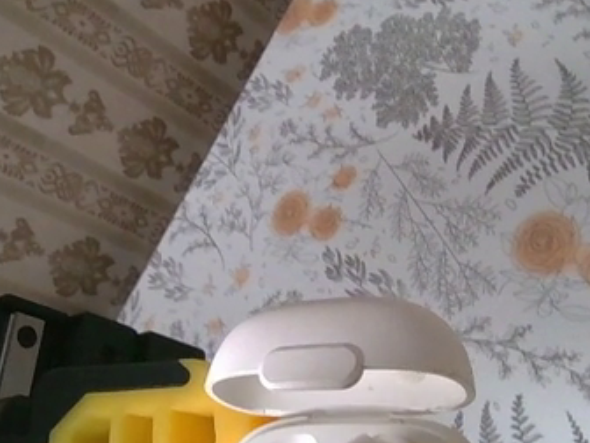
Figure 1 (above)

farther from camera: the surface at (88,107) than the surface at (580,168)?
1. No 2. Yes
2. Yes
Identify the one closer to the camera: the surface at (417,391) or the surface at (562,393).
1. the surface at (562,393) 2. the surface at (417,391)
2. the surface at (417,391)
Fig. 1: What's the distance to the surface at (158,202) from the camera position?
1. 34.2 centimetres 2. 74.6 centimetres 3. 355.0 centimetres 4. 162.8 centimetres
2. 74.6 centimetres
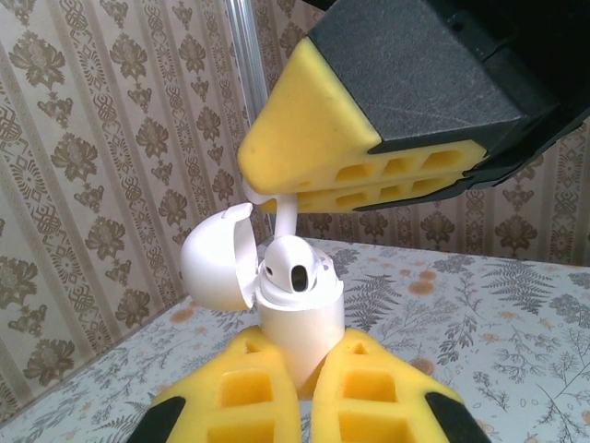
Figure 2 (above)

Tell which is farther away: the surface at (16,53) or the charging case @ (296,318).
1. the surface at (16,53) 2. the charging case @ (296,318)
1. the surface at (16,53)
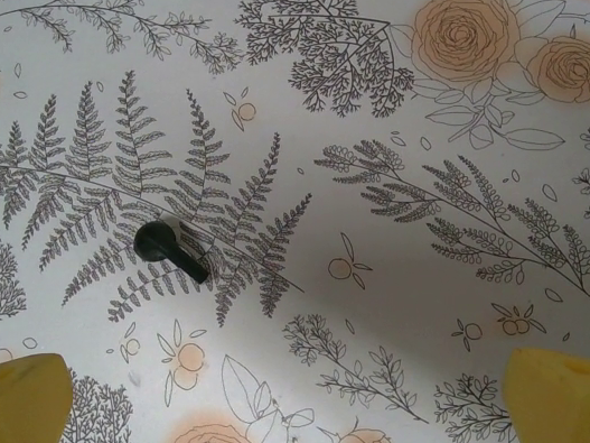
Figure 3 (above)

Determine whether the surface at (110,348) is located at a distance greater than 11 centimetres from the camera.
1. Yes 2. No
1. Yes
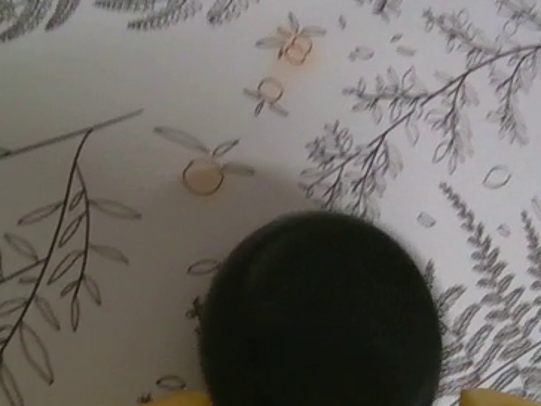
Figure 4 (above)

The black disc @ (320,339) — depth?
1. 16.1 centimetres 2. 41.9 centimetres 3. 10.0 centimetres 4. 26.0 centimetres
3. 10.0 centimetres
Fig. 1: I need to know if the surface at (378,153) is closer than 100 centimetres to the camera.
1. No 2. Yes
2. Yes
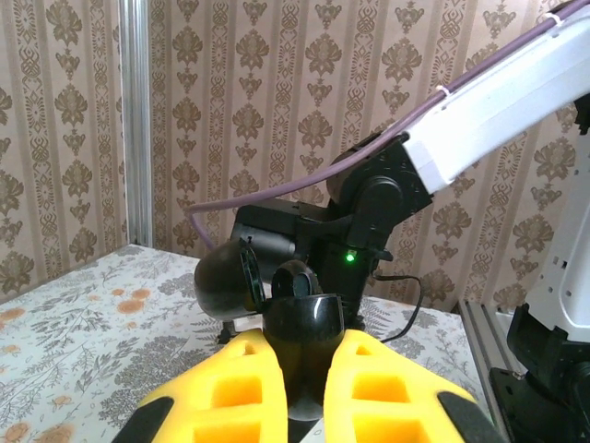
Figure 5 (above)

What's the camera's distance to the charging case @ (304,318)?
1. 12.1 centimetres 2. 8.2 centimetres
2. 8.2 centimetres
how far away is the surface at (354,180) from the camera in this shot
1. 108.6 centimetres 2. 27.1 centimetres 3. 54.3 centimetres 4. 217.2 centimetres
2. 27.1 centimetres
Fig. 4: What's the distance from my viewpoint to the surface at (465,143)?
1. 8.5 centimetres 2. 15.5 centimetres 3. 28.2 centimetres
2. 15.5 centimetres
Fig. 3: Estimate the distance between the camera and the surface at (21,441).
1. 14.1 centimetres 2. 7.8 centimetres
2. 7.8 centimetres
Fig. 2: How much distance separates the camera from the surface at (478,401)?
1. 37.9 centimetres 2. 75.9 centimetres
1. 37.9 centimetres
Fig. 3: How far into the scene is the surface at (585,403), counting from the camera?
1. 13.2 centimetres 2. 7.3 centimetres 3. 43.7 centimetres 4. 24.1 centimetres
2. 7.3 centimetres
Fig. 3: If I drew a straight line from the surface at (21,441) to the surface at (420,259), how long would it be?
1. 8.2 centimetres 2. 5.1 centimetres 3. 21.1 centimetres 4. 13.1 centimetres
4. 13.1 centimetres
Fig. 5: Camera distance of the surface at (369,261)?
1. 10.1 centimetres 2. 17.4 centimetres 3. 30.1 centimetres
3. 30.1 centimetres
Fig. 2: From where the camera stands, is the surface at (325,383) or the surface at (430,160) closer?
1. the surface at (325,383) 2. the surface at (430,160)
1. the surface at (325,383)
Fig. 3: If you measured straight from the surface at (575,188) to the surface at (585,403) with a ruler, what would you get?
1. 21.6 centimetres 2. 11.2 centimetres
2. 11.2 centimetres
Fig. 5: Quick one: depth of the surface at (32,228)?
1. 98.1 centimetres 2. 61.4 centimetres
2. 61.4 centimetres
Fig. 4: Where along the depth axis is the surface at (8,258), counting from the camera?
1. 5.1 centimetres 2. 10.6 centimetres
2. 10.6 centimetres
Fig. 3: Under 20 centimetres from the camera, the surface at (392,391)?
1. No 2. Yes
2. Yes
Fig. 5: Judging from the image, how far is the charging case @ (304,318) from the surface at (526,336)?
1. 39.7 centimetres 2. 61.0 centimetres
1. 39.7 centimetres
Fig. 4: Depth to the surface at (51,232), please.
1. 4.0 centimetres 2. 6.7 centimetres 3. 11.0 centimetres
3. 11.0 centimetres
